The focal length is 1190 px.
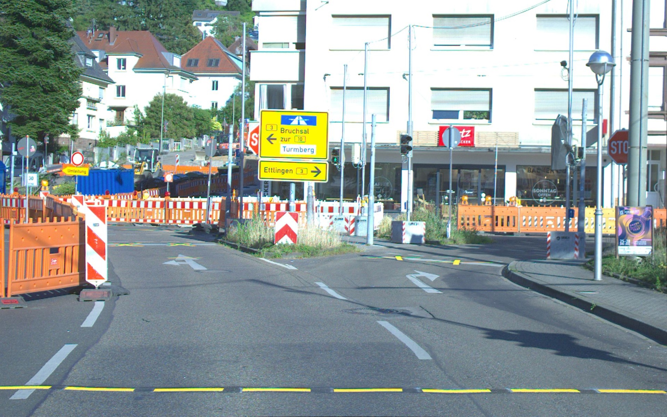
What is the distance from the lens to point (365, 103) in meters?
49.7

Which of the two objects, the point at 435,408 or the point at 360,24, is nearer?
the point at 435,408

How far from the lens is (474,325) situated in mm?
13592

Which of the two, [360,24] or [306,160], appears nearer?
[306,160]

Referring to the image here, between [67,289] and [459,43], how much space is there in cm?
3477

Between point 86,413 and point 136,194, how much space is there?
168 feet

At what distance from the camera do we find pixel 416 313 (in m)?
15.0

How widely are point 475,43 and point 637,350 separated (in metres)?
38.0

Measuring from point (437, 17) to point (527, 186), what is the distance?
780cm

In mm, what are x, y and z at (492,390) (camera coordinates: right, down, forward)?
(1259, 1446, 9299)

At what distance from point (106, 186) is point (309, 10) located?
47.6 feet

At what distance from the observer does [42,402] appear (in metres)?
8.47

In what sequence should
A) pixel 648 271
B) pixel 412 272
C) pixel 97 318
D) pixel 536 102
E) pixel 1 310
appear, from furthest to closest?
1. pixel 536 102
2. pixel 412 272
3. pixel 648 271
4. pixel 1 310
5. pixel 97 318

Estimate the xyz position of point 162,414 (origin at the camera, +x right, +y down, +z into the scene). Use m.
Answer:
(-1.14, 1.41, 8.05)

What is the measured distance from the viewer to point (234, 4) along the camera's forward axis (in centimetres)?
4359

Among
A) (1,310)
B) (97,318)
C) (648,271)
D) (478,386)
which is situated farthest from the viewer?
(648,271)

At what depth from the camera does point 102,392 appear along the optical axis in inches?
352

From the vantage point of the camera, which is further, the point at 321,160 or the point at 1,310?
the point at 321,160

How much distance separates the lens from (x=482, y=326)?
44.7ft

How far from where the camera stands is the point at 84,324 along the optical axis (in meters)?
13.3

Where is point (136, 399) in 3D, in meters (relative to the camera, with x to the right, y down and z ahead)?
(-1.42, 1.41, 8.69)

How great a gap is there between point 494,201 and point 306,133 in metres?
21.1

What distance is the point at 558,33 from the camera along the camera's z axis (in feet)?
158
